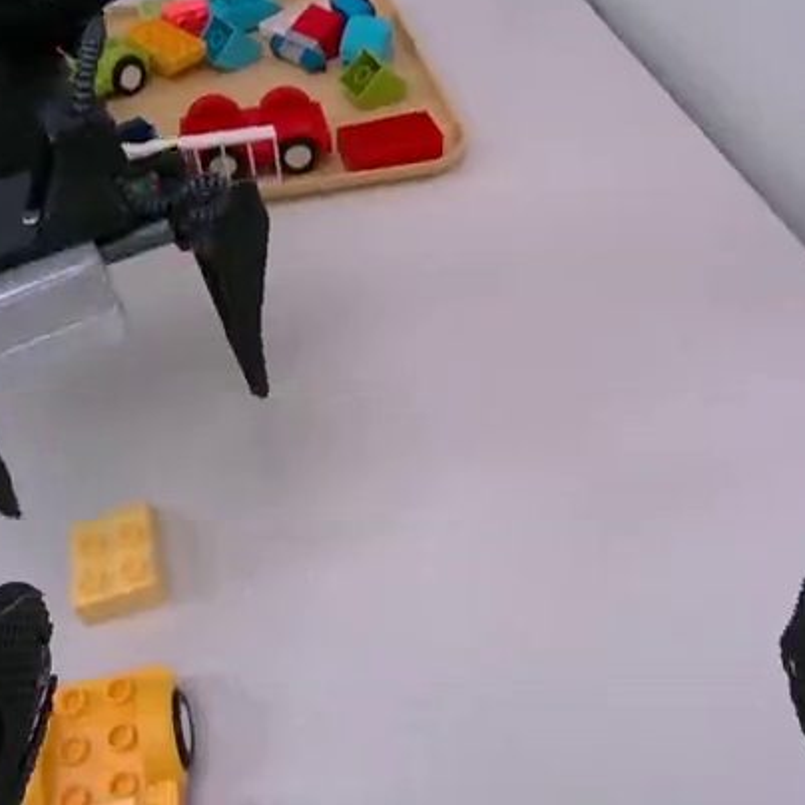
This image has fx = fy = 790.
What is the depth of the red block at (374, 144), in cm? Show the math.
True span ≈ 6.8 cm
Edge pixels: (339, 152), (441, 132)
Apparent span = √((441 − 339)² + (152 − 132)²) = 104 px
Distance from the camera = focal length × true span / apparent span = 790 × 6.8 / 104 = 51.7 cm
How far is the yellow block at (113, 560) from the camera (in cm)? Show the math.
True span ≈ 4.1 cm
Edge pixels: (108, 515), (121, 614)
Apparent span = √((121 − 108)² + (614 − 515)²) = 100 px
Distance from the camera = focal length × true span / apparent span = 790 × 4.1 / 100 = 32.4 cm
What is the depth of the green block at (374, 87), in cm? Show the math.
True span ≈ 4.0 cm
Edge pixels: (349, 68), (393, 102)
Apparent span = √((393 − 349)² + (102 − 68)²) = 56 px
Distance from the camera = focal length × true span / apparent span = 790 × 4.0 / 56 = 56.4 cm
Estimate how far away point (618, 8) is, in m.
0.692
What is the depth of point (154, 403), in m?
0.395
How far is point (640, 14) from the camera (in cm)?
66.0
